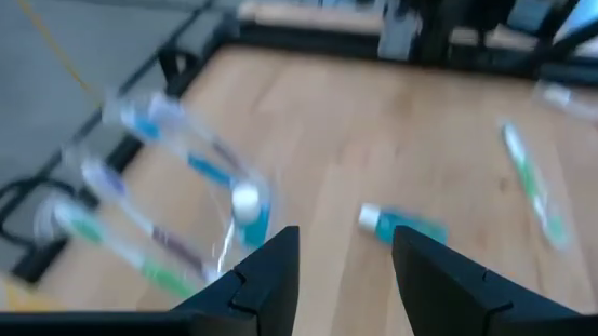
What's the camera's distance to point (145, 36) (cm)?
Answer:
Somewhere near 241.3 cm.
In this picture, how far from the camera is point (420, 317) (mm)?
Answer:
Point (420, 317) sits about 83 mm away.
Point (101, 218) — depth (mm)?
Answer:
Maybe 407 mm.
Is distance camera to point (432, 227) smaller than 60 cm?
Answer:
Yes
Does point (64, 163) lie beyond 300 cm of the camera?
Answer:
No
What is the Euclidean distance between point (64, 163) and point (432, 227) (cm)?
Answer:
That's roughly 182.8 cm.
